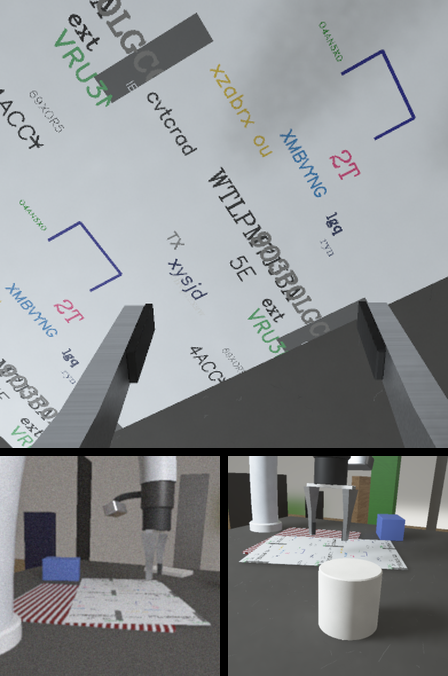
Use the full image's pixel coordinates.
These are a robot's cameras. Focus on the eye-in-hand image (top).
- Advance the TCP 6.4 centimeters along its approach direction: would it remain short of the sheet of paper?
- No.
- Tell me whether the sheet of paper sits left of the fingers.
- Yes.
